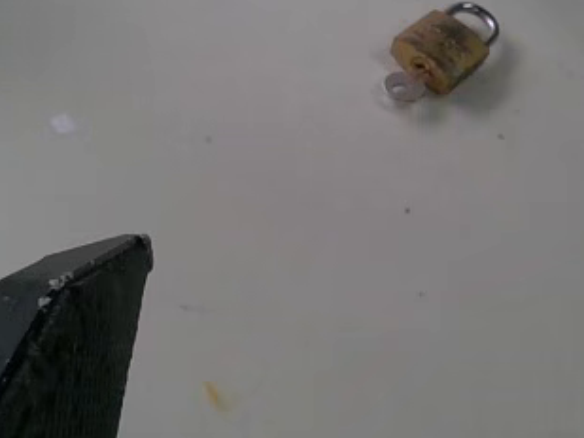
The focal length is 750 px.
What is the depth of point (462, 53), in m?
0.24
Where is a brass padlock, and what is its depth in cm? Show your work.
Location: (441, 50)
Edges: (414, 24), (462, 80)
Apparent size = √((462 - 414)² + (80 - 24)²) = 74 px
Physical size ≈ 2.5 cm
Distance = focal length · physical size / apparent size = 750 · 2.5 / 74 = 25.3 cm
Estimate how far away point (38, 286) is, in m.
0.07
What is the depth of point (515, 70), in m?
0.25
